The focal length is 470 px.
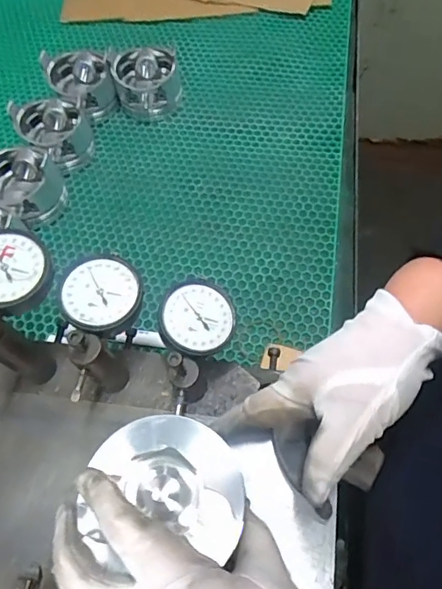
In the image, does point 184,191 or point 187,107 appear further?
point 187,107

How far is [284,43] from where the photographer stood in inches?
31.56

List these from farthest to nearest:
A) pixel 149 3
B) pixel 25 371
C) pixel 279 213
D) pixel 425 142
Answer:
1. pixel 425 142
2. pixel 149 3
3. pixel 279 213
4. pixel 25 371

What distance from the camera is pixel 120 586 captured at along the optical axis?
219 millimetres

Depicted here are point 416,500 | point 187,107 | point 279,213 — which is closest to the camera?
point 416,500

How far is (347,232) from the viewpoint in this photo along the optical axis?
1.899 feet

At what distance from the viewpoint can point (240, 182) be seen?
624 millimetres

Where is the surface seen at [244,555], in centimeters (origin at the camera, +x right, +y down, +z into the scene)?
(1.2, 13.4, 24.4)

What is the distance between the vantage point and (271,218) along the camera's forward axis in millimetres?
592

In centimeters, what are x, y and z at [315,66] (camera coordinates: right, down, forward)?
(15.3, -37.0, 76.9)

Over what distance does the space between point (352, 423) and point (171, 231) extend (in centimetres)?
39.1

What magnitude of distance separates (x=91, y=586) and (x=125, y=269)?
185 millimetres

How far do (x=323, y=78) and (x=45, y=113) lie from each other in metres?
0.422

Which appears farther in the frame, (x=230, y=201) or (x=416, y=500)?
(x=230, y=201)

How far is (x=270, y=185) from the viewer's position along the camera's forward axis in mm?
621

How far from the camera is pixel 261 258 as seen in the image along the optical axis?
56.5 centimetres

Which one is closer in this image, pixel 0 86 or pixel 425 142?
pixel 0 86

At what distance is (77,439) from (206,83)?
1.929 ft

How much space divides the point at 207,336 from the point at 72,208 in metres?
0.370

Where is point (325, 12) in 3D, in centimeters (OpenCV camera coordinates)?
(18.4, -49.8, 83.8)

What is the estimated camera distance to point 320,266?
1.822 feet

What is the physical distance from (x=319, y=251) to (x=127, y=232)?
23.8 cm

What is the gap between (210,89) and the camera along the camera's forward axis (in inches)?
28.59
